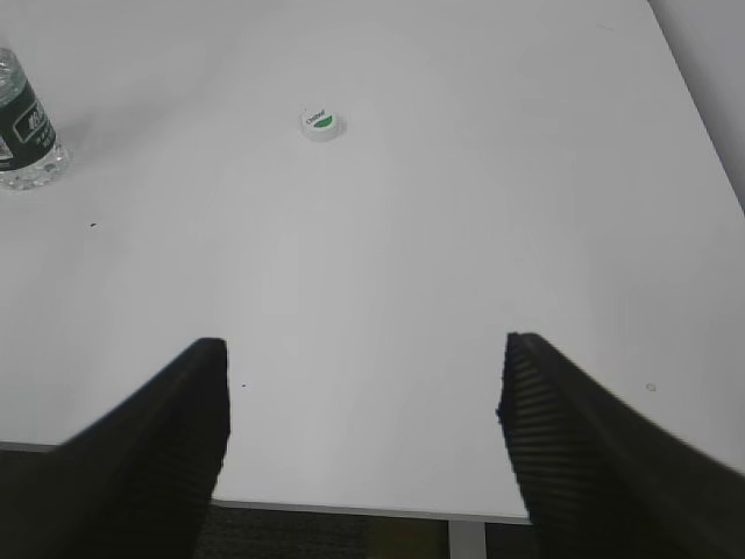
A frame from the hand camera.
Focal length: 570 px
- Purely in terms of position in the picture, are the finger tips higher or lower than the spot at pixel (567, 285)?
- The finger tips are lower in the picture.
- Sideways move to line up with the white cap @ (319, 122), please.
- Measured sideways from the fingers, the position of the white cap @ (319, 122) is 0.036 m to the left.
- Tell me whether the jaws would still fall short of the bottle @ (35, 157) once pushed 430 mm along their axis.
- no
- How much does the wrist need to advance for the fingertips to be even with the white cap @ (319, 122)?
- In the pointing direction, the distance still to close between the jaws and the white cap @ (319, 122) is 0.402 m.
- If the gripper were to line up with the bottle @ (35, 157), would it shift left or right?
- To grasp the bottle @ (35, 157), the jaws have to slide left.
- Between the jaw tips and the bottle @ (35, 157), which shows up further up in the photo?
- In the photo, the bottle @ (35, 157) appears further up.
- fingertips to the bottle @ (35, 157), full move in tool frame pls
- In the gripper's own frame, the offset from the fingertips to the bottle @ (35, 157) is 0.241 m to the left, 0.036 m down and 0.326 m forward.
